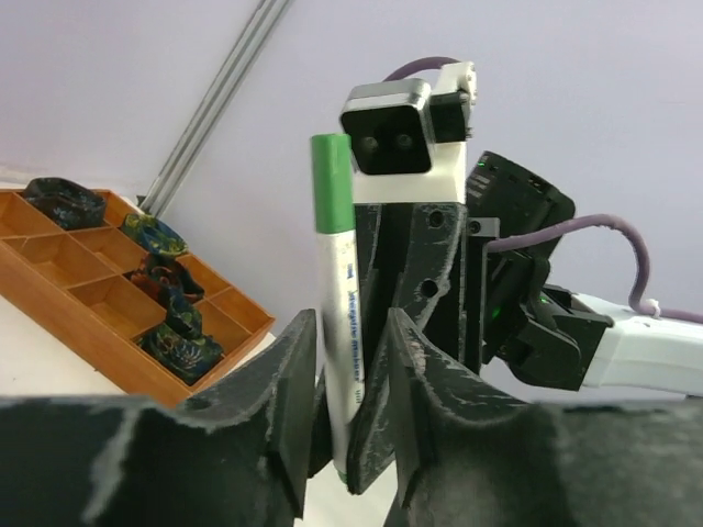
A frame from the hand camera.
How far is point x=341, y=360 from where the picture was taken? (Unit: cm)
Relative to the camera, point x=341, y=360 sits at a depth of 14 cm.
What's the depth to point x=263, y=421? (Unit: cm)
The camera's distance to point x=263, y=421 comes out to 6 cm.
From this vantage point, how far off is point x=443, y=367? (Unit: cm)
The z-distance from the camera to point x=443, y=367 is 9 cm.
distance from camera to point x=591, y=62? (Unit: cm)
The z-distance from the camera to point x=591, y=62 is 66 cm.
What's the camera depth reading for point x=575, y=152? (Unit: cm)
The photo places point x=575, y=152 at a depth of 67 cm.
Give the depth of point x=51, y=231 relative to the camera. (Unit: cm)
The estimated depth of point x=51, y=231 from the camera is 52 cm.
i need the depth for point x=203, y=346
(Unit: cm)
The distance from the camera to point x=203, y=346 is 48 cm.
